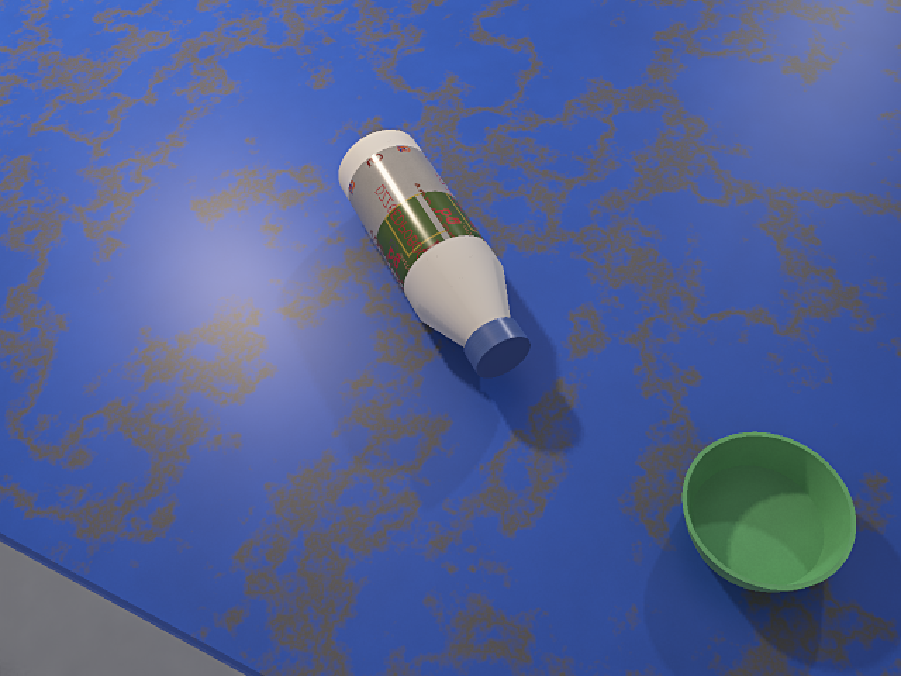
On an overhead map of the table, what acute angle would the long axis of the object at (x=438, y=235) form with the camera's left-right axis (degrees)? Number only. 63
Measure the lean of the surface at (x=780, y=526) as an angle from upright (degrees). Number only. 90
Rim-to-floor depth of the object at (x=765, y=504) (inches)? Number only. 0.8
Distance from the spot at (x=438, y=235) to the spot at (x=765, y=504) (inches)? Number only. 7.8
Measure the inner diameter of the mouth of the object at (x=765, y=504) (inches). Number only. 2.6
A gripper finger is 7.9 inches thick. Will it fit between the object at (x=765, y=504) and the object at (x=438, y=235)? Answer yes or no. no
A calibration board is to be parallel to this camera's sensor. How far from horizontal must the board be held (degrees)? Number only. 34
